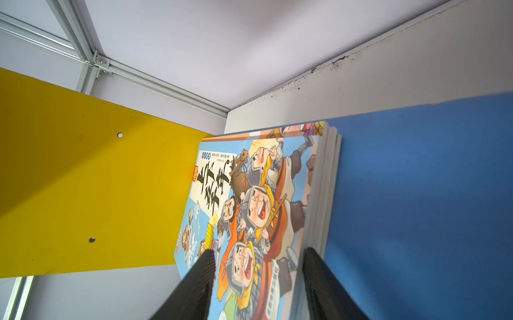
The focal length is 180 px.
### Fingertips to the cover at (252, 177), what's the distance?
0.065 m

